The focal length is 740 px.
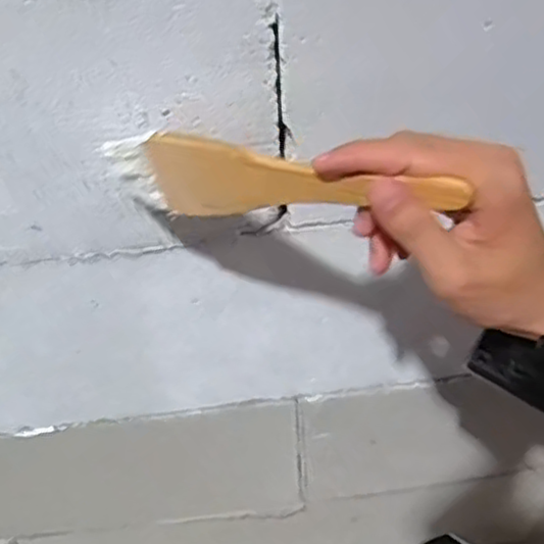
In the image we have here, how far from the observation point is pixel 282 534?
2.762ft

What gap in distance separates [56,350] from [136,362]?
0.201ft

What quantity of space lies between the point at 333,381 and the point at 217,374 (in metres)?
0.103

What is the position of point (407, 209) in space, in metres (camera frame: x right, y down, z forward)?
(0.060, -0.028, 0.330)

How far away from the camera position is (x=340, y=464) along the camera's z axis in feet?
2.397

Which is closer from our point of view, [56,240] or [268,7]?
[268,7]

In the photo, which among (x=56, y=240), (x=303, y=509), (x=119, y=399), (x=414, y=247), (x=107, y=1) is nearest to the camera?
(x=414, y=247)

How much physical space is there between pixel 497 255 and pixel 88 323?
313mm

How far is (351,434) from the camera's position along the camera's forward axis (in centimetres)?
70.0

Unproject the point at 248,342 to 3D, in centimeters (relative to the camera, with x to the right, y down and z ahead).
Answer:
(-1.8, 5.5, 57.8)

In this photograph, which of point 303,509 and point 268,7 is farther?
point 303,509

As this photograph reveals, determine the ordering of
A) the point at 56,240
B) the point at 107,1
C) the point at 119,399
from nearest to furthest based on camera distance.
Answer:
1. the point at 107,1
2. the point at 56,240
3. the point at 119,399

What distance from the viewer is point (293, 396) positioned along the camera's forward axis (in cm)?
64.1

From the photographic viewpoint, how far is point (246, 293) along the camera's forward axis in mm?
539

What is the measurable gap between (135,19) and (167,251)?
164 mm

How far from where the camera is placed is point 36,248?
0.483 metres

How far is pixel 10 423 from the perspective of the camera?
0.603m

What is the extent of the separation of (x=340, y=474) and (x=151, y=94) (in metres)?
0.469

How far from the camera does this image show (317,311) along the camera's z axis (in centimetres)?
56.1

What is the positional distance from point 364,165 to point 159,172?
0.119 metres

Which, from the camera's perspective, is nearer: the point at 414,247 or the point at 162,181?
the point at 414,247

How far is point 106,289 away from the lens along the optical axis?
1.692 ft

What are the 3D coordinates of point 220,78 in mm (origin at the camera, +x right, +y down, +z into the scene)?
(-28, -105, 408)
